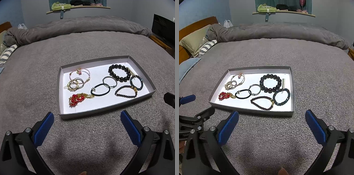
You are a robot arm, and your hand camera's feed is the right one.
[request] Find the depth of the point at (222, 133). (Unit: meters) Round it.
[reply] The point at (222, 133) sits about 0.06 meters away.
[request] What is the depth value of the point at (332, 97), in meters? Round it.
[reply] Roughly 0.22 meters from the viewpoint.
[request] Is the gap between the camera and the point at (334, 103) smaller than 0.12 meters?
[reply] nope
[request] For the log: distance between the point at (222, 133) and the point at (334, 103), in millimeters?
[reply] About 310 millimeters.
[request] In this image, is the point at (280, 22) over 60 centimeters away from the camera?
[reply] yep
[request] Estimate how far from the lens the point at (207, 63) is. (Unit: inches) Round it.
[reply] The camera is 21 inches from the point at (207, 63).
